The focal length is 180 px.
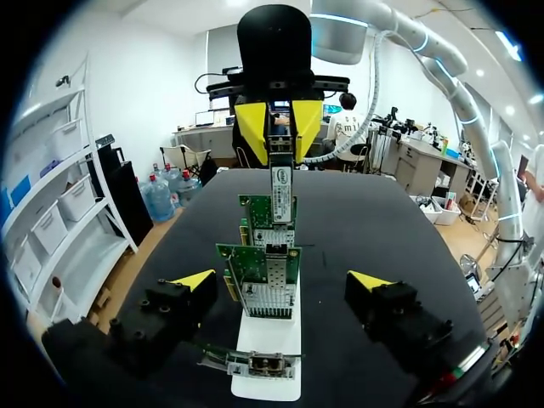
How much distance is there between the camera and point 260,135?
11.4 centimetres

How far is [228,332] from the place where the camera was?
7.48 inches

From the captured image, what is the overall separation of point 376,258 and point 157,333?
346 mm

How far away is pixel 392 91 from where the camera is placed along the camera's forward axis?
2068mm

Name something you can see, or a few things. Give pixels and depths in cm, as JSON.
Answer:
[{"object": "optical module", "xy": [280, 174], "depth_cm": 11.9}]

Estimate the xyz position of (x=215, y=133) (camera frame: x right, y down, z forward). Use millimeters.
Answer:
(-1144, -1317, 2811)

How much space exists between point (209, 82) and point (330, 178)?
10.135ft

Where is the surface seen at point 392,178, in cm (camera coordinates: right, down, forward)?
(44.4, -11.5, 60.5)

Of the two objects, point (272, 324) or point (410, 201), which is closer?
point (272, 324)

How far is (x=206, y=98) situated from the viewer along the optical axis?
2540 mm

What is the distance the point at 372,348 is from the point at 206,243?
0.345 m

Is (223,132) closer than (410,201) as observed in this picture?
No

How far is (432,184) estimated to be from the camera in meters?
1.490

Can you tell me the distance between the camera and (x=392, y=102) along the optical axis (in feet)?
7.134

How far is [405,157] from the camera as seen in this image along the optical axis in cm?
159.4

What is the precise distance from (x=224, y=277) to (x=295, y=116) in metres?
0.150

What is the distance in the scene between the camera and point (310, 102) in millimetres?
131

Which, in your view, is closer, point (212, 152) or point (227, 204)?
point (227, 204)
